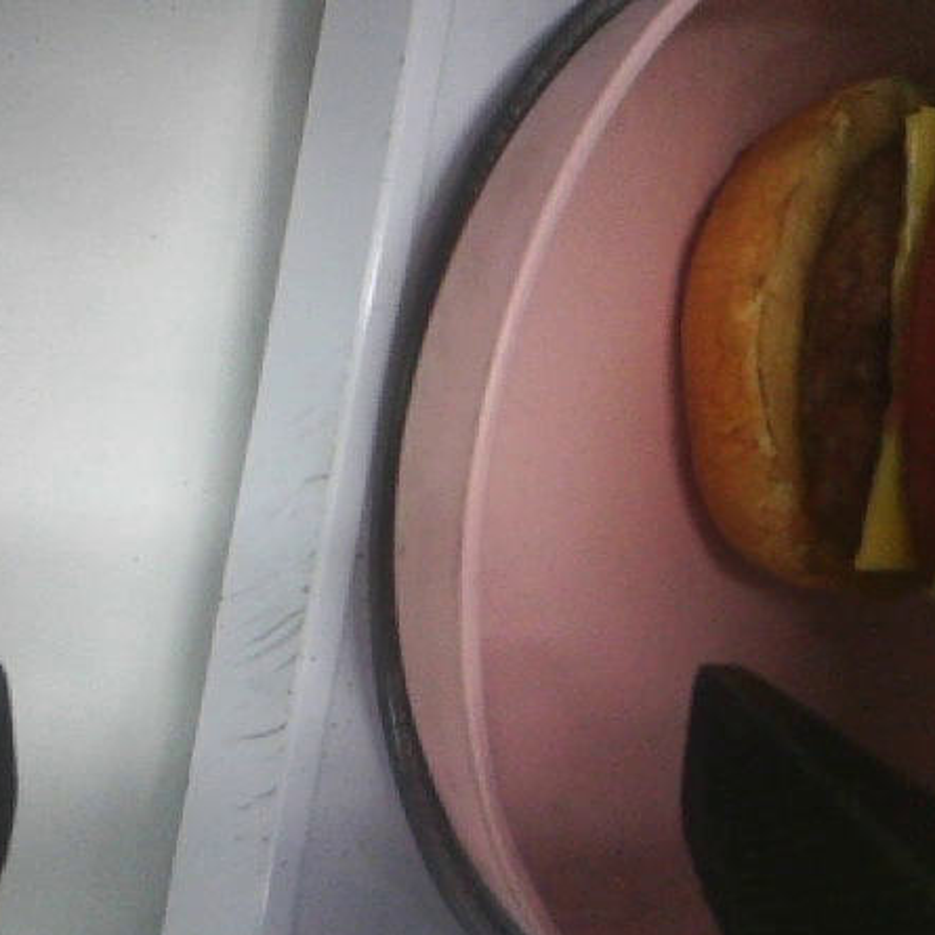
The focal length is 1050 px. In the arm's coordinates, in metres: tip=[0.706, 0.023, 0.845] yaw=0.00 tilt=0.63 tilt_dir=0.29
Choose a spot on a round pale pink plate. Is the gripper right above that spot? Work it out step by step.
Round pale pink plate: pixel (564, 631)
Going straight down, the gripper lands at: (60, 553)
Offset right in the picture ≈ 0.078 m
Offset up in the picture ≈ -0.015 m
Picture right, in the arm's axes = (cos(yaw), sin(yaw)) = (cos(0.00), sin(0.00)) = (1.000, 0.000)
Picture up, in the arm's axes = (-sin(yaw), cos(yaw)) = (0.000, 1.000)
Move = offset right · picture right + offset up · picture up = 0.078 · (1.000, 0.000) + (-0.015) · (0.000, 1.000) = (0.078, -0.015) m
Target = tip + move = (0.706, 0.023) + (0.078, -0.015) = (0.784, 0.008) m
Length of the move = √(0.078² + (-0.015)²) = 0.079 m
Lined up (within 0.02 m)? 0.079 ≥ 0.02, so no
